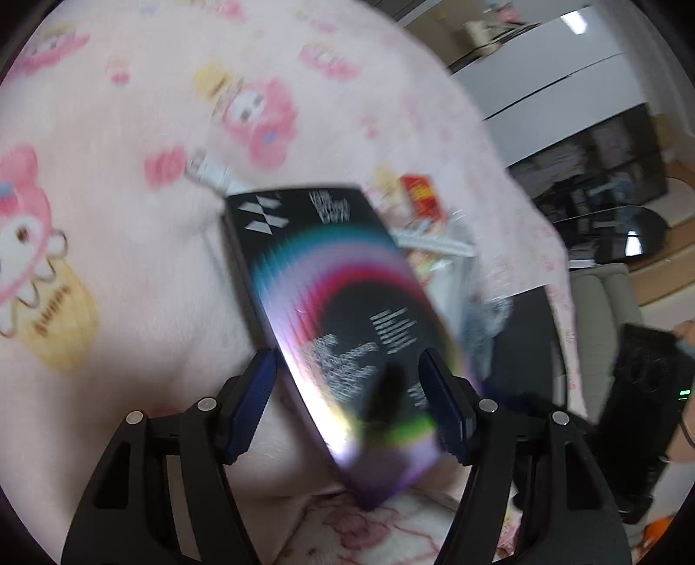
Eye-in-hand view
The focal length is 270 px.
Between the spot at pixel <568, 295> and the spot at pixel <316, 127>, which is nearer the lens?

The spot at pixel <316, 127>.

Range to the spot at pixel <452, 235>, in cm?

Roughly 25.0 centimeters.

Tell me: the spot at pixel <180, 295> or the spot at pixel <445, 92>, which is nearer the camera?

The spot at pixel <180, 295>.

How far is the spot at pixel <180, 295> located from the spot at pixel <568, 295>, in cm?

Roughly 133.3 centimeters.

